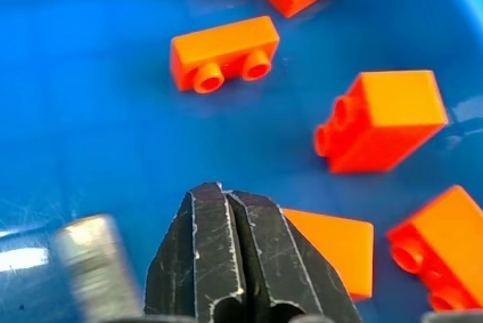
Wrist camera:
[INFO] the orange brick at (391,112) real-world length: 0.043 m.
[INFO] the blue bin at (8,106) depth from viewpoint: 0.163 m.
